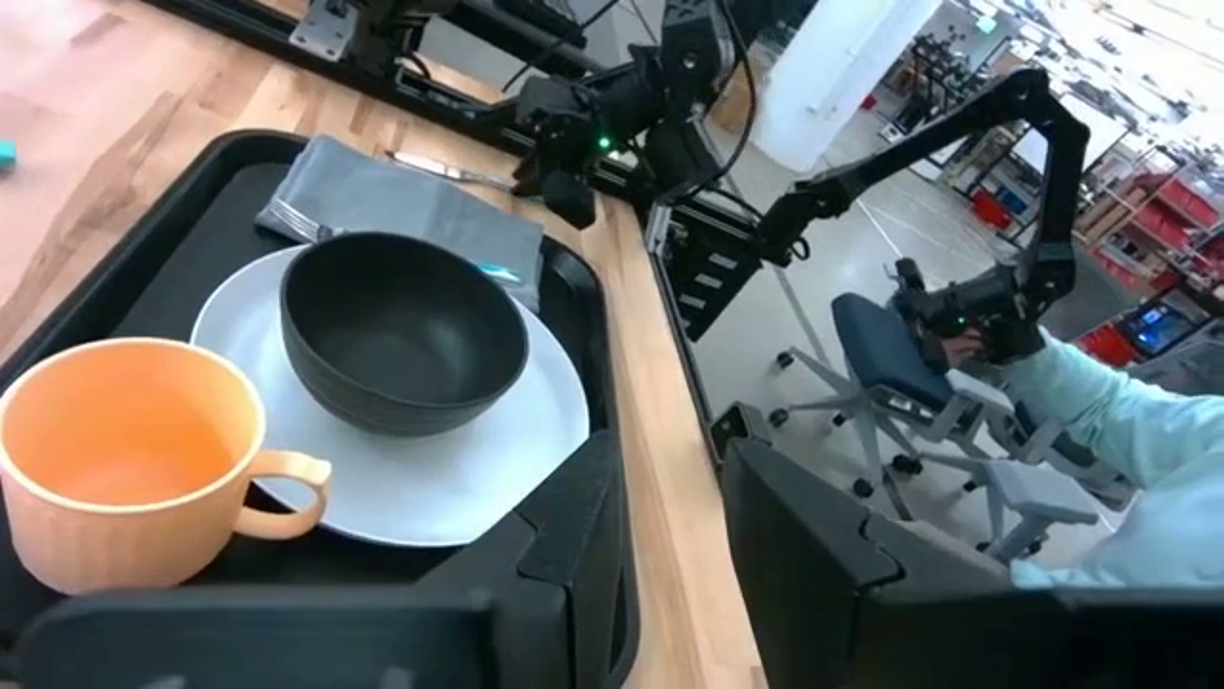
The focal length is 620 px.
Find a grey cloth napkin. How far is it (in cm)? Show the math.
Position in the image: (354, 192)
Edge pixels: (294, 165), (540, 266)
Size in the image = √((540 − 294)² + (266 − 165)²) = 266 px
Physical size ≈ 23.1 cm
Depth = focal length × physical size / size in the image = 620 × 23.1 / 266 = 53.8 cm
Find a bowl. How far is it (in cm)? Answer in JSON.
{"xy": [402, 326], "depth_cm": 44.5}
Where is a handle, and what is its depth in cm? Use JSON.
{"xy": [278, 466], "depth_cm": 28.4}
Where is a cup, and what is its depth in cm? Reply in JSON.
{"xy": [134, 423], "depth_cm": 29.5}
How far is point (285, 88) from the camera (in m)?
0.648
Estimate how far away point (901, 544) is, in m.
0.066
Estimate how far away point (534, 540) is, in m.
0.067
